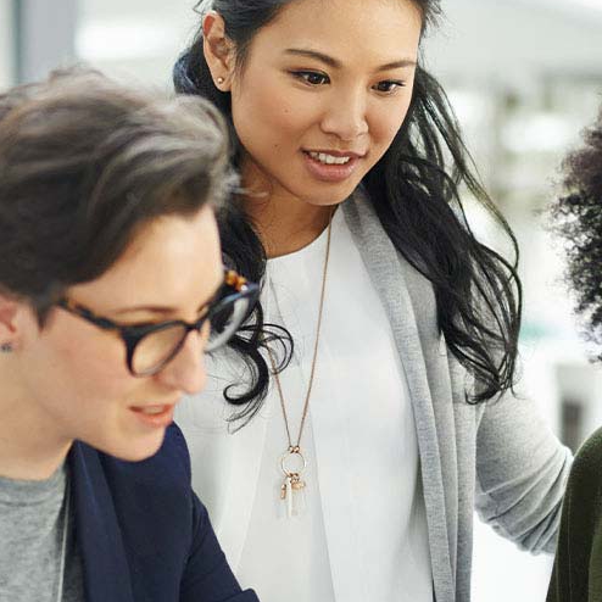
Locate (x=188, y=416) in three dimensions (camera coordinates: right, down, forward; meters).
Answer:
(-0.12, 0.12, 1.98)

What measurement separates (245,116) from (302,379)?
288mm

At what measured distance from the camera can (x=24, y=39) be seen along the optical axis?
386cm

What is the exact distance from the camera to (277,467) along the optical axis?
200 cm

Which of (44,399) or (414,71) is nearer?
(44,399)

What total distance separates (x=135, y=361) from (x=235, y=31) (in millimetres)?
623

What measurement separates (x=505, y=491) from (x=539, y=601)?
1411 mm

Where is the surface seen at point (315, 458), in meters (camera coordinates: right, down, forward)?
(0.01, 0.17, 2.00)

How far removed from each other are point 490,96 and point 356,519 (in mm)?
6414

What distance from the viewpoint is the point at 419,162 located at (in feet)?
6.94

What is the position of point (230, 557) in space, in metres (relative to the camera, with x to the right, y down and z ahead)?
(-0.07, 0.26, 1.95)

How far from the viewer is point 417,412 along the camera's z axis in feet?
6.63

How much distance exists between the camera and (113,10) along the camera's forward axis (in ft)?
24.4

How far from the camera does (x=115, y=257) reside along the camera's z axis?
144cm

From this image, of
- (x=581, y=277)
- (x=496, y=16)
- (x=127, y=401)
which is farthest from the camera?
(x=496, y=16)

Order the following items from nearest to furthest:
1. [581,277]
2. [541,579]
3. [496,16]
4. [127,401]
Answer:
[127,401]
[581,277]
[541,579]
[496,16]

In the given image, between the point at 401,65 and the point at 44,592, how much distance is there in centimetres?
66

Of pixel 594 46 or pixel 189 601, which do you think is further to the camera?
pixel 594 46

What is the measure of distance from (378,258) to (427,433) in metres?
0.21

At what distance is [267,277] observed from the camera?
2057 millimetres

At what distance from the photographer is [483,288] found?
2.12 m

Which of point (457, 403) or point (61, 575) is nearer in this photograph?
point (61, 575)

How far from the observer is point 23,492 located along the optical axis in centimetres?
162
